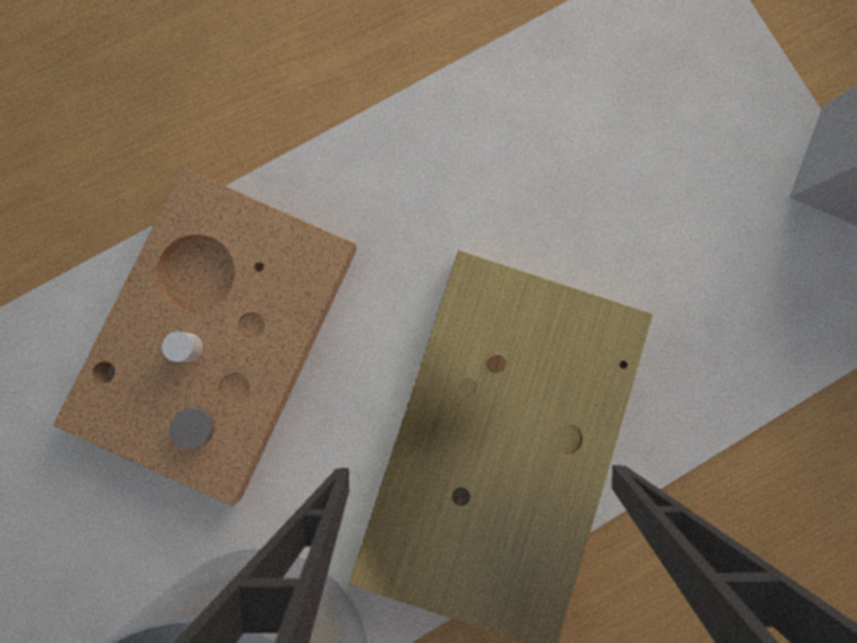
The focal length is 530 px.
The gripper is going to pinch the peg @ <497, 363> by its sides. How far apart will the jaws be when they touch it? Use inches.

0.4

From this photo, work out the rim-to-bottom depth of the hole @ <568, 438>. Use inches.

0.2

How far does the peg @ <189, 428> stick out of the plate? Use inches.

0.3

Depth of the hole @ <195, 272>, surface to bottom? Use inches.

0.4

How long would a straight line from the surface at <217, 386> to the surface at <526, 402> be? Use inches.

6.8

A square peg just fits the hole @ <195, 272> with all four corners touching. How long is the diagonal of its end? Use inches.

1.7

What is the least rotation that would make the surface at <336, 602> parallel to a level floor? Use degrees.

87

